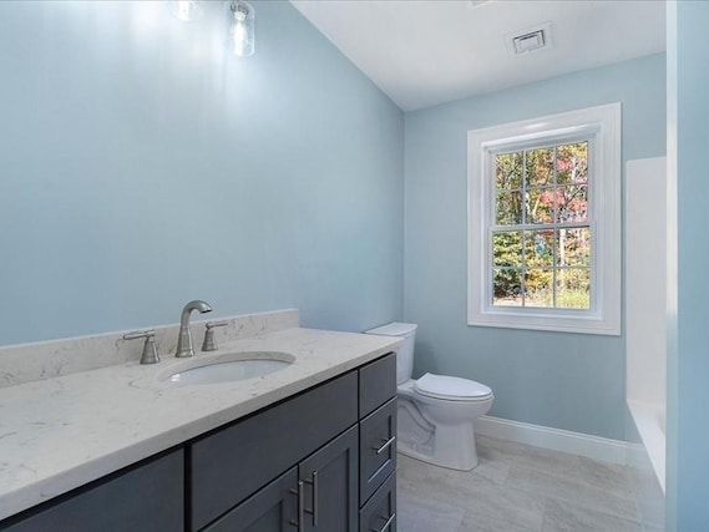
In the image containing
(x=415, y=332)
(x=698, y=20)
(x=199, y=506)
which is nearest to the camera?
(x=199, y=506)

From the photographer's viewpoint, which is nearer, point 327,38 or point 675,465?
point 675,465

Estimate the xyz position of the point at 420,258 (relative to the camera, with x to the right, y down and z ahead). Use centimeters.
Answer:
(52, -6, 290)

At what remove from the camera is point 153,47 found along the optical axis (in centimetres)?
120

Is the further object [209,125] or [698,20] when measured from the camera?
[209,125]

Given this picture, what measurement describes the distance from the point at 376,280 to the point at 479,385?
0.92m

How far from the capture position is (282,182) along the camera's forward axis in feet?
5.67

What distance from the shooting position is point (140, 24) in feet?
3.79

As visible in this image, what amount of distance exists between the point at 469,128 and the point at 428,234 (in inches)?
32.7

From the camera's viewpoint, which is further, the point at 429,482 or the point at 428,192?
the point at 428,192

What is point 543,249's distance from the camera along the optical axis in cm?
260

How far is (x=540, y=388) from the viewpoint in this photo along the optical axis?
248 cm

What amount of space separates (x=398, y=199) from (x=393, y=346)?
1720 mm

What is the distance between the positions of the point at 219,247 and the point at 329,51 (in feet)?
4.47

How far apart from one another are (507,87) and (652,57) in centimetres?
80

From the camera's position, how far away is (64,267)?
38.6 inches

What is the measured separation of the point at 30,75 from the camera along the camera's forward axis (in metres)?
0.92

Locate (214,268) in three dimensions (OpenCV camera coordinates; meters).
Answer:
(-0.53, 0.01, 1.40)

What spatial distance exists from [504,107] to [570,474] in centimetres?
238

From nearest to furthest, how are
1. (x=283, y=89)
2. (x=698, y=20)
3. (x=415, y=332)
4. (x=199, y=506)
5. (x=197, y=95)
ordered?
(x=199, y=506), (x=698, y=20), (x=197, y=95), (x=283, y=89), (x=415, y=332)

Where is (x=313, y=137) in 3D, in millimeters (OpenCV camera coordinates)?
(-215, -677, 1950)

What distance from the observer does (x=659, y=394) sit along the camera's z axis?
6.85ft

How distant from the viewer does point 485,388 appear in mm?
2202
